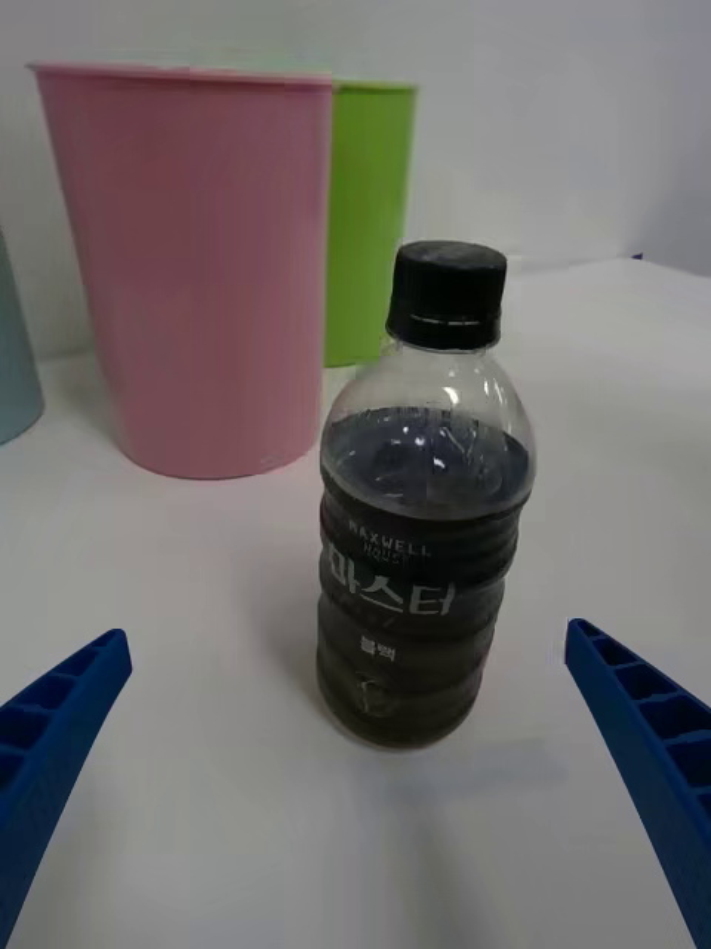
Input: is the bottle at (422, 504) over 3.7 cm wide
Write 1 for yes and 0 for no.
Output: 1
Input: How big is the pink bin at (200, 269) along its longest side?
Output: I'd put the pink bin at (200, 269) at 22.5 cm.
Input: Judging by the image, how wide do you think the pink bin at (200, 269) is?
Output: Around 14.2 cm, I'd say.
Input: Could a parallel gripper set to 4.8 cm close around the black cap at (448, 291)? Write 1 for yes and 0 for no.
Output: 1
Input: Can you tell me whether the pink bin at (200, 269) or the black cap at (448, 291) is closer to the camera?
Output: The black cap.
